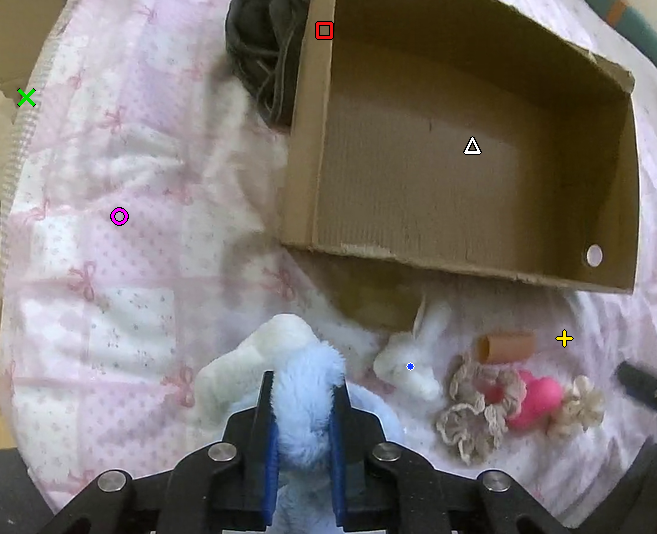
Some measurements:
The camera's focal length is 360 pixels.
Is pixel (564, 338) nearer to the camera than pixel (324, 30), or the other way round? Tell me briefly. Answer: Pixel (324, 30) is in front.
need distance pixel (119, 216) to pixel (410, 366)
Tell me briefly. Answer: Close to 20.3 cm.
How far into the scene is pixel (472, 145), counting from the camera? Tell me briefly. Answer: Estimated at 28.6 cm.
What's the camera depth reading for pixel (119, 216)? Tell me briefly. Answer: Maybe 20.1 cm.
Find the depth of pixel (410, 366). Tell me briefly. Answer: About 20.5 cm.
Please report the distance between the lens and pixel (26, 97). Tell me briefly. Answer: Looks like 23.8 cm.
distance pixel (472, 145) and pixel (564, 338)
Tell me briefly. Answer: My estimate is 18.8 cm.
